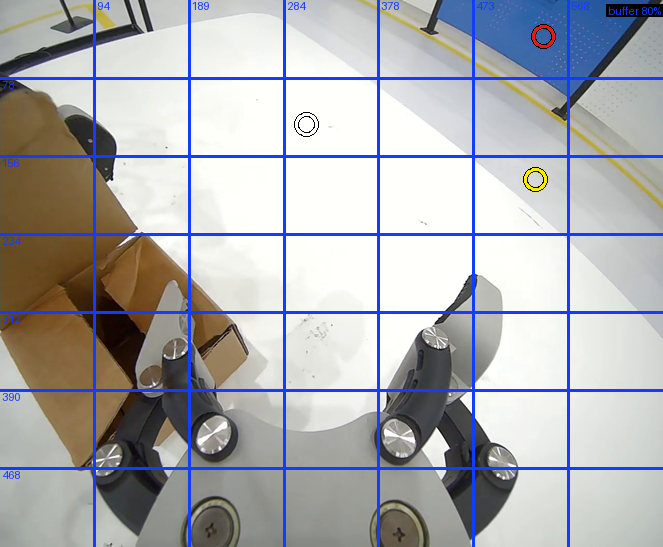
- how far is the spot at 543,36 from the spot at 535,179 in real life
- The distance is about 1.328 meters.
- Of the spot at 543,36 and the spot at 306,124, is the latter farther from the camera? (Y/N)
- N
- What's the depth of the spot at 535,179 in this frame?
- It's roughly 1.336 meters from the lens.
